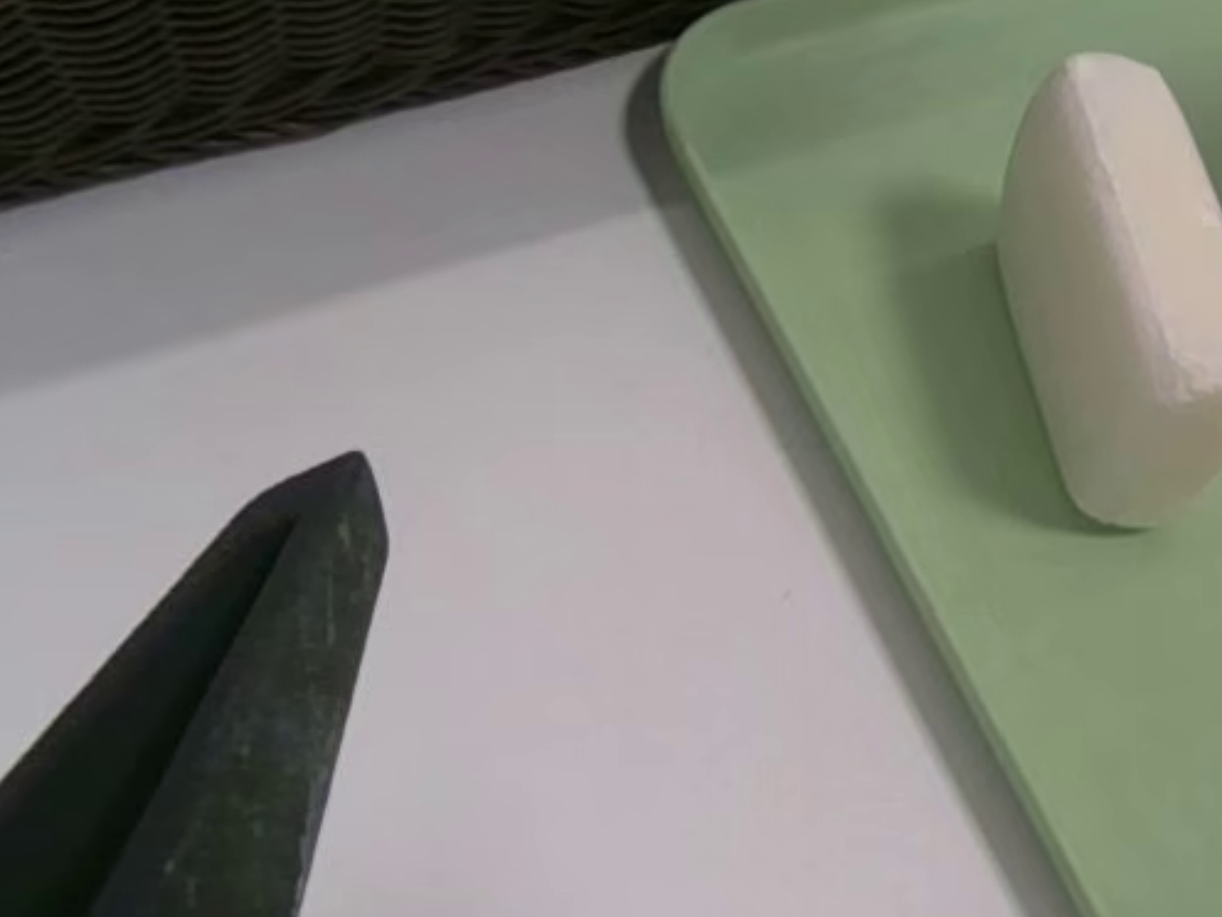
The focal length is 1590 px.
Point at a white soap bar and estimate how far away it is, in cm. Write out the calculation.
Position in the image: (1134, 309)
Endpoints: (1055, 74), (1196, 497)
Span in pixels = sqrt((1196 - 1055)**2 + (497 - 74)**2) = 446 px
True span ~ 9.1 cm
Distance = focal length * true span / span in pixels = 1590 * 9.1 / 446 = 32.4 cm
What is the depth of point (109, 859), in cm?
8.2
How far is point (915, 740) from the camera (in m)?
0.316
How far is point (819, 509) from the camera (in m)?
0.340
